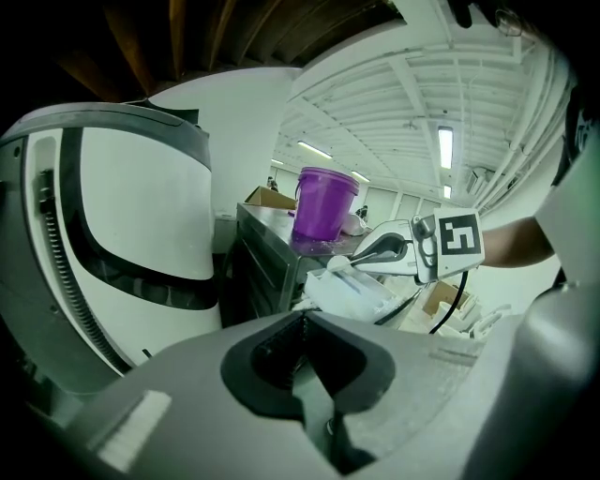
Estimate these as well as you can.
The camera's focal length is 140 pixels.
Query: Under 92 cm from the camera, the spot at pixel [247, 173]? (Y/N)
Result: N.
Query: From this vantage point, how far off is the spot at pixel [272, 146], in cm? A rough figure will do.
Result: 151 cm.
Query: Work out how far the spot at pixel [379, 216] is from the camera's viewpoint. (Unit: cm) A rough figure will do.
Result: 544 cm.
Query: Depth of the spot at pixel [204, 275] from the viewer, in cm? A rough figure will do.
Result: 32 cm.
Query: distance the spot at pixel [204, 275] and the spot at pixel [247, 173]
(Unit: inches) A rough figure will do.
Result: 58 in.
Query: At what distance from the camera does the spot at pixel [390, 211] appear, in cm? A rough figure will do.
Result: 516 cm.
